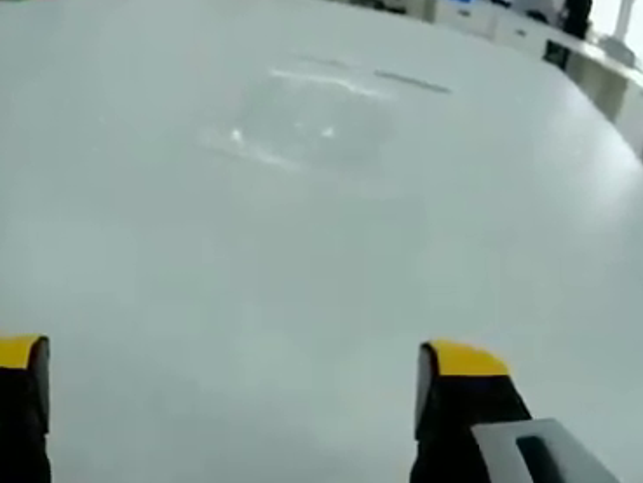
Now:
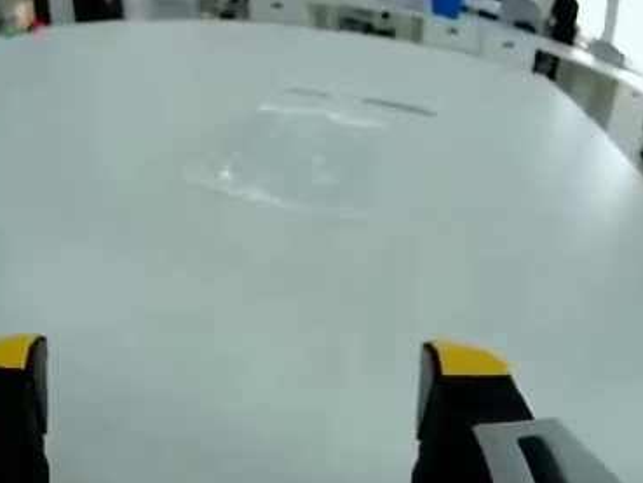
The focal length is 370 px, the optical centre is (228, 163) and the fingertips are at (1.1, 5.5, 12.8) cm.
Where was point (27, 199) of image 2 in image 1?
[33, 161]
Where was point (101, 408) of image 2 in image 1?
[105, 384]
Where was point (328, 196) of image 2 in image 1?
[337, 165]
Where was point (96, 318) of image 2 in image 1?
[102, 285]
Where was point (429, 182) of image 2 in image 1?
[440, 159]
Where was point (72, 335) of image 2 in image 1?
[77, 304]
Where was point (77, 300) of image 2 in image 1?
[83, 267]
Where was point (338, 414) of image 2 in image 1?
[343, 396]
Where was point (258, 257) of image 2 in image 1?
[268, 222]
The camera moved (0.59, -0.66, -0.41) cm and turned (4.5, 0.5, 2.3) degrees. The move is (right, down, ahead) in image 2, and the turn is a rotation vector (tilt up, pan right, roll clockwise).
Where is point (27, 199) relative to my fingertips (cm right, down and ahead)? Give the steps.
In image 1: (33, 161)
Lens distortion: too large to triangulate
Estimated depth ≈ 29.9 cm
Right of the camera ≈ -18.3 cm
Down from the camera ≈ 3.3 cm
Offset = (right, down, depth) - fingertips = (-18.3, 3.3, 29.9) - (1.1, 5.5, 12.8) = (-19.4, -2.2, 17.1) cm
Would the fingertips close on that exact spot? no
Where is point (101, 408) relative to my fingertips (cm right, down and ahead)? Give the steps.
In image 1: (105, 384)
Lens distortion: too large to triangulate
Estimated depth ≈ 15.0 cm
Right of the camera ≈ -6.5 cm
Down from the camera ≈ 12.5 cm
Offset = (right, down, depth) - fingertips = (-6.5, 12.5, 15.0) - (1.1, 5.5, 12.8) = (-7.6, 7.0, 2.2) cm
Would the fingertips close on that exact spot? no
